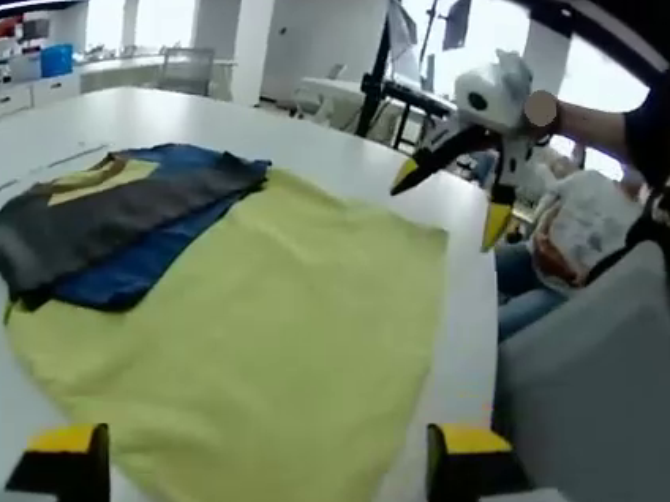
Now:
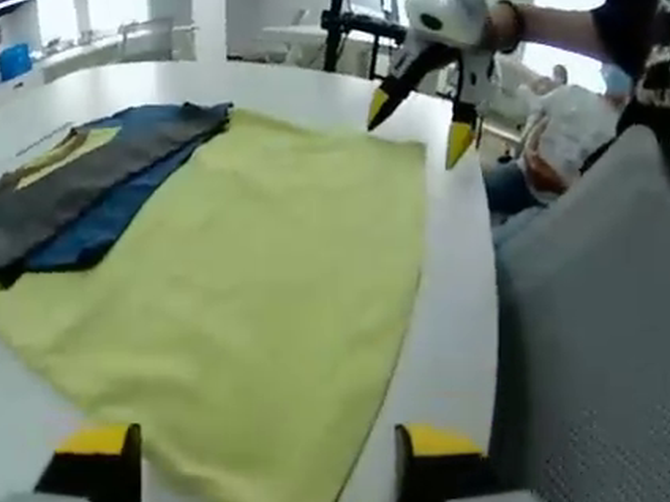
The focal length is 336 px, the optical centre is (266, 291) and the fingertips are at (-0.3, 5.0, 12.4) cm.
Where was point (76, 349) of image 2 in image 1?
[103, 394]
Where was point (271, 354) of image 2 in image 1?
[288, 427]
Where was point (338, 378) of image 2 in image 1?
[346, 456]
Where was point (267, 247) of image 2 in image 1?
[295, 321]
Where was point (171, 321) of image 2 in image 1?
[199, 383]
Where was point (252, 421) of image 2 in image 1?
[268, 486]
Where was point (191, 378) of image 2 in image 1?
[214, 441]
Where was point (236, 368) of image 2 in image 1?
[255, 435]
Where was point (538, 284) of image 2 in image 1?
[535, 380]
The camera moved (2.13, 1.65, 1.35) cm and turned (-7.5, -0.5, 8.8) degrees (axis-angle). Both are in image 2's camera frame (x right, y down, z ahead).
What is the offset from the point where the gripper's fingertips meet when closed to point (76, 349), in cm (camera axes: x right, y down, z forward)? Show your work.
Match in image 1: (103, 394)
Lens distortion: too large to triangulate
Estimated depth ≈ 15.9 cm
Right of the camera ≈ -10.3 cm
Down from the camera ≈ 3.1 cm
From the fingertips = (right, down, depth) - fingertips = (-10.3, 3.1, 15.9) - (-0.3, 5.0, 12.4) = (-10.0, -1.9, 3.5) cm
Between the fingers? no
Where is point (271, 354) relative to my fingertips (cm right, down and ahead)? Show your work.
Match in image 1: (288, 427)
Lens distortion: too large to triangulate
Estimated depth ≈ 16.2 cm
Right of the camera = (x - centre x) × depth / focal length = (271 - 266) × 16.2 / 336 = 0.2 cm
Down from the camera = (y - centre y) × depth / focal length = (354 - 291) × 16.2 / 336 = 3.0 cm
From the fingertips = (right, down, depth) - fingertips = (0.2, 3.0, 16.2) - (-0.3, 5.0, 12.4) = (0.5, -2.0, 3.8) cm
Between the fingers? no
